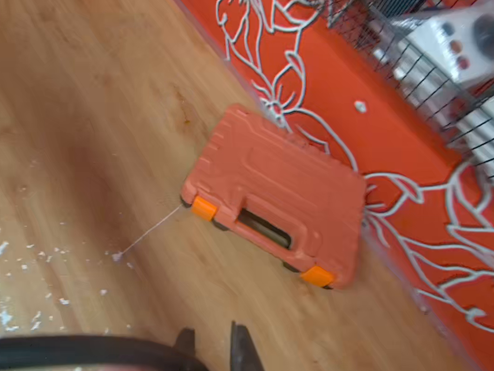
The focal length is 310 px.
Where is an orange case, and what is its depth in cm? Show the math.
Pixel: (259, 172)
Edges: (204, 148), (358, 241)
Size in pixels = √((358 - 204)² + (241 - 148)²) = 180 px
Physical size ≈ 26.2 cm
Distance from the camera = focal length · physical size / size in pixels = 310 · 26.2 / 180 = 45.1 cm
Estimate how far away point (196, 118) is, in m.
0.571
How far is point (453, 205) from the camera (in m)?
0.442
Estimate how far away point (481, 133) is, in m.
0.288
